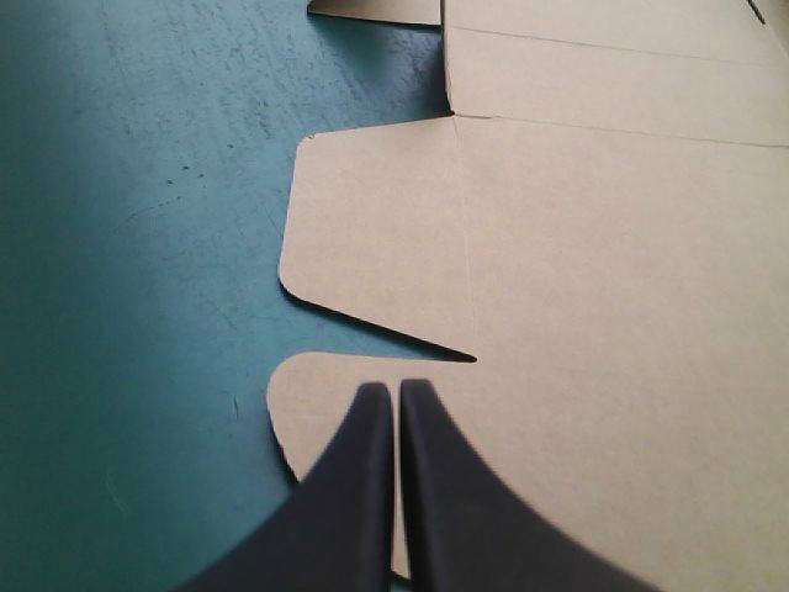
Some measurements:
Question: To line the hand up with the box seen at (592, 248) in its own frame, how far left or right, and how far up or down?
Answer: Right: 115 mm, down: 42 mm

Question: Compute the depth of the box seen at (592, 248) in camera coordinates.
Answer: About 347 mm

